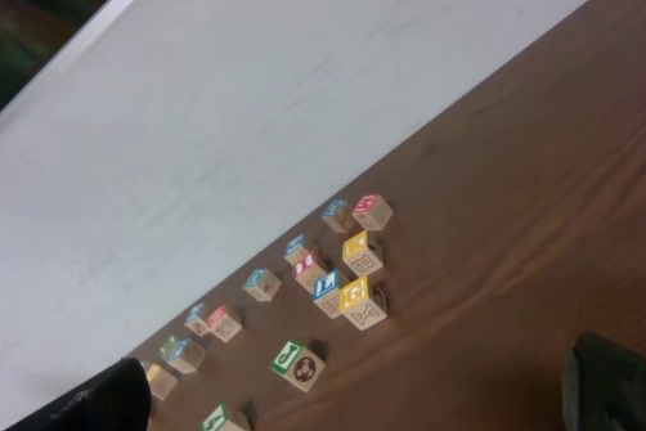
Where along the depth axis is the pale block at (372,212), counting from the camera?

463 mm

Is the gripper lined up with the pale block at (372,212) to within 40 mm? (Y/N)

N

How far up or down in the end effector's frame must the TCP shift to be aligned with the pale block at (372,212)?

104 mm down

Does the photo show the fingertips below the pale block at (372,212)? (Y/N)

Y

